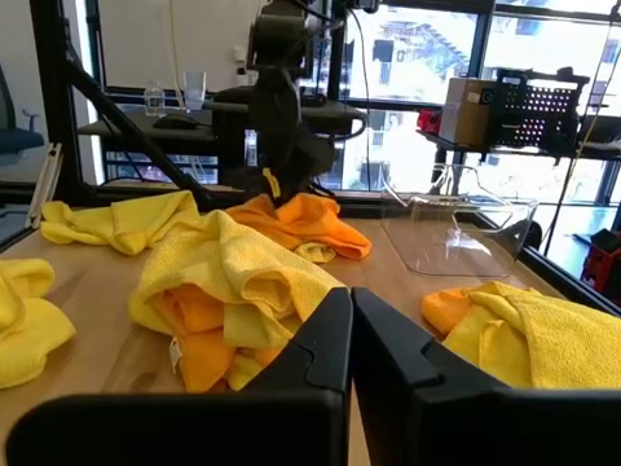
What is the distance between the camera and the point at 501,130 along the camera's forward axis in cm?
202.8

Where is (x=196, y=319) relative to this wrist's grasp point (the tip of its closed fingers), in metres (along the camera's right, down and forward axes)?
(-0.104, 0.051, 0.230)

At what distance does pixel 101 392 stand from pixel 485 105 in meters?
2.08

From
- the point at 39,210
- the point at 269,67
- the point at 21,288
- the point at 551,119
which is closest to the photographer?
the point at 21,288

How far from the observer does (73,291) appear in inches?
18.32

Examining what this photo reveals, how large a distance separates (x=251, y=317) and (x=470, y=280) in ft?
1.19

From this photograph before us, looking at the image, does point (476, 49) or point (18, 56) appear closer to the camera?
point (18, 56)

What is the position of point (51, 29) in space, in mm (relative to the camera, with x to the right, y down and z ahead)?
(-397, -312, 641)

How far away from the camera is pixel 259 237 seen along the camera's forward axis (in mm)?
402

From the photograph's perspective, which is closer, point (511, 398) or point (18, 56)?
point (511, 398)

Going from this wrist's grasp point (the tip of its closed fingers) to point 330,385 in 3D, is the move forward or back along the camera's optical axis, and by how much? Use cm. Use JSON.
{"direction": "back", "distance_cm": 4.9}

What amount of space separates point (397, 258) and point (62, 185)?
565mm

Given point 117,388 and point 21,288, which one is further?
point 21,288

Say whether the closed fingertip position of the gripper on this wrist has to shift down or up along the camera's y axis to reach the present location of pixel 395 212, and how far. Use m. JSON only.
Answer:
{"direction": "up", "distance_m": 0.051}

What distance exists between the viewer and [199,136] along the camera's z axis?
3.605 feet

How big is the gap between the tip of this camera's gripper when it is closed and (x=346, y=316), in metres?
0.02

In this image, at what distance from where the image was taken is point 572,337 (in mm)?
330

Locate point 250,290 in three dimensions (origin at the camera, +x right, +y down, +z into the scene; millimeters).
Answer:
(-44, 42, 310)

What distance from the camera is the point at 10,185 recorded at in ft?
2.36

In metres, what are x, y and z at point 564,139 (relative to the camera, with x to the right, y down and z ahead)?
(1.245, -0.459, 2.036)

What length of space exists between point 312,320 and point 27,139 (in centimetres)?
326.5

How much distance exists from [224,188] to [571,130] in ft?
6.24

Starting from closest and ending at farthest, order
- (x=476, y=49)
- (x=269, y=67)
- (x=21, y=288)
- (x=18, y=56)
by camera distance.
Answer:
(x=21, y=288) < (x=269, y=67) < (x=18, y=56) < (x=476, y=49)

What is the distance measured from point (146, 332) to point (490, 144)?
6.640 feet

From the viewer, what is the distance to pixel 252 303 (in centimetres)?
30.2

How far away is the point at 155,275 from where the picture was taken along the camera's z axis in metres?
0.38

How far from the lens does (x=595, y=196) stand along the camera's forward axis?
146.11 inches
